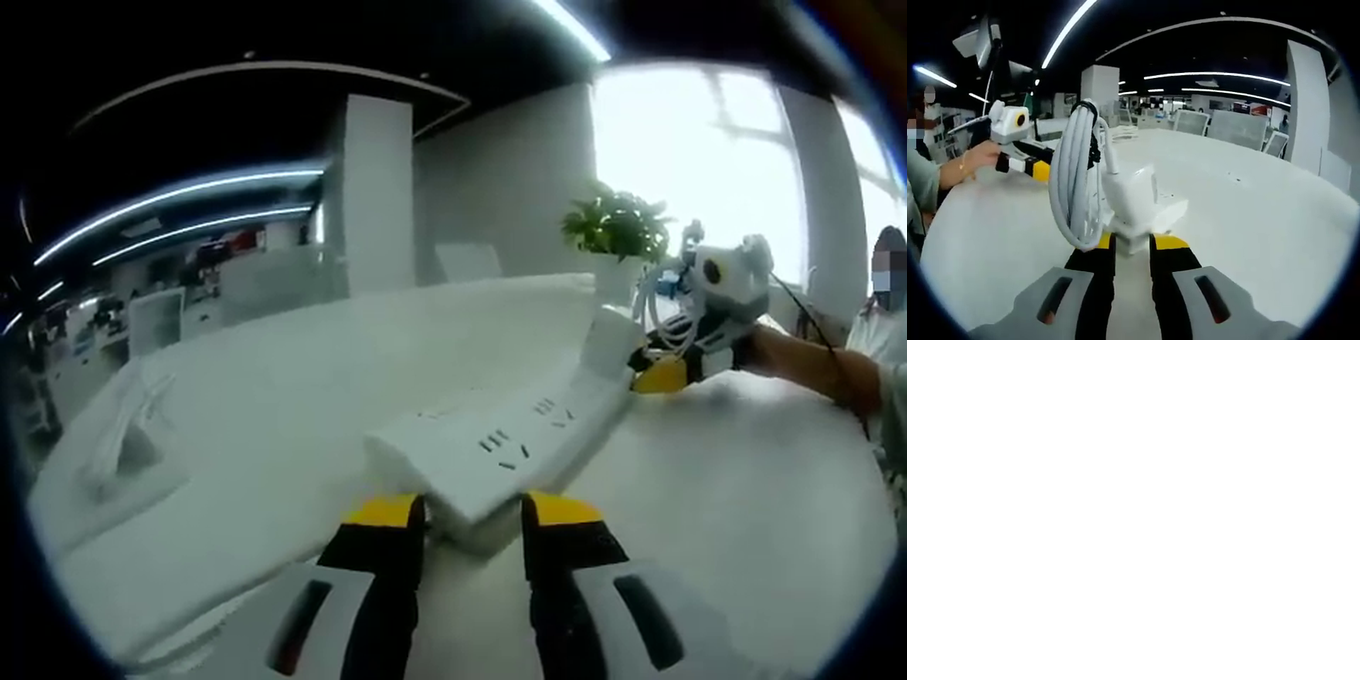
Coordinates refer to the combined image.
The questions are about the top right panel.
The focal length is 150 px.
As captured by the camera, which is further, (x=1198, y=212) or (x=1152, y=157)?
(x=1152, y=157)

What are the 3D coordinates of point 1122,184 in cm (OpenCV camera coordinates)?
(-0.6, 1.0, 9.7)

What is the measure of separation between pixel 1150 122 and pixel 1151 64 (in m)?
2.75

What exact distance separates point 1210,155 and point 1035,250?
0.49 meters

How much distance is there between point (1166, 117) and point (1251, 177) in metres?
2.63

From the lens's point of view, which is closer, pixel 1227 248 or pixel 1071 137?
pixel 1071 137

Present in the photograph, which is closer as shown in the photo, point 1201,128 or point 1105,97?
point 1201,128

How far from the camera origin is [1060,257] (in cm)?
10.8

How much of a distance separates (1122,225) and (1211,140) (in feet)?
2.61

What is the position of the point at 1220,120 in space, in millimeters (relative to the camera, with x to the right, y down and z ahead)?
(643, -353, 927)

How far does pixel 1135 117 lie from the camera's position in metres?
3.28

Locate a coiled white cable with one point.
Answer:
[1073, 181]

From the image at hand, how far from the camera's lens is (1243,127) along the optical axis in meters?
0.76

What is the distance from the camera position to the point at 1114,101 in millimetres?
3808

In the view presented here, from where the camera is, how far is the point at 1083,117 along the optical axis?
0.249 feet

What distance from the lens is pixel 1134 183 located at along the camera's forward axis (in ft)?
0.33

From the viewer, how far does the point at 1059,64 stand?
3629mm

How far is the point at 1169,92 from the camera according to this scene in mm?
4692
